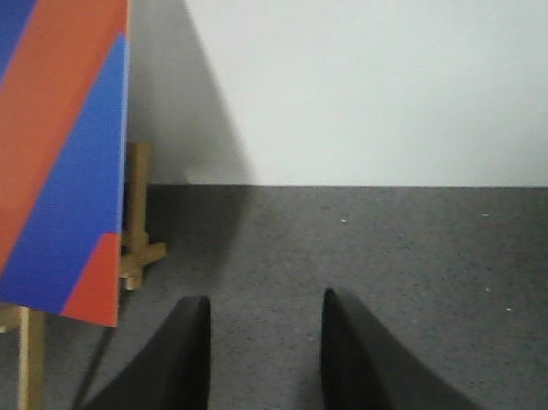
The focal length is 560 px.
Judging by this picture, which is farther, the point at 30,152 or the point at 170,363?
the point at 30,152

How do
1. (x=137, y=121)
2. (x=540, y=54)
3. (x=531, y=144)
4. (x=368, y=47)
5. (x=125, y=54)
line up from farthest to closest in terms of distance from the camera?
(x=137, y=121) > (x=531, y=144) > (x=368, y=47) > (x=540, y=54) > (x=125, y=54)

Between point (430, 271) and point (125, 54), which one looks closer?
point (125, 54)

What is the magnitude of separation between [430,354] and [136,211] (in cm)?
31.9

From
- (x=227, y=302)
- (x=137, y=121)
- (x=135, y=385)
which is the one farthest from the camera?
(x=137, y=121)

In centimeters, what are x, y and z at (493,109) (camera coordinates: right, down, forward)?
(19.6, -8.5, 50.6)

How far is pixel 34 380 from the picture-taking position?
1.699 feet

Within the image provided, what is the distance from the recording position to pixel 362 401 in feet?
0.284

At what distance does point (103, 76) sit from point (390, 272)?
33.1cm

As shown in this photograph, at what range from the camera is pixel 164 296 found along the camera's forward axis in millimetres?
644

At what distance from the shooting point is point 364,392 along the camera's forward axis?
0.086 metres

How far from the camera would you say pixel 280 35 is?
50.8 centimetres

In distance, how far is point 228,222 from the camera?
2.277 feet

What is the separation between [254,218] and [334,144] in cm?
14.4

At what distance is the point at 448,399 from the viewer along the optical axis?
0.260 feet

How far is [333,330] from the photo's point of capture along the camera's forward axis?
0.347 ft

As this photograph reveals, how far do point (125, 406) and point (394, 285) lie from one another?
50.8 cm

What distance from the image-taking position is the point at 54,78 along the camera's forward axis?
1.466ft

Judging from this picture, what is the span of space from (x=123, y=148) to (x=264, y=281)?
0.245m

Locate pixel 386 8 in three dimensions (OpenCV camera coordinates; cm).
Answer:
(9.1, -15.8, 45.2)

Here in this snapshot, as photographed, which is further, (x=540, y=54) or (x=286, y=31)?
(x=286, y=31)

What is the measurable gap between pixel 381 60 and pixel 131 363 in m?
0.452

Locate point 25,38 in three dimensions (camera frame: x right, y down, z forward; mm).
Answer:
(-204, -137, 459)
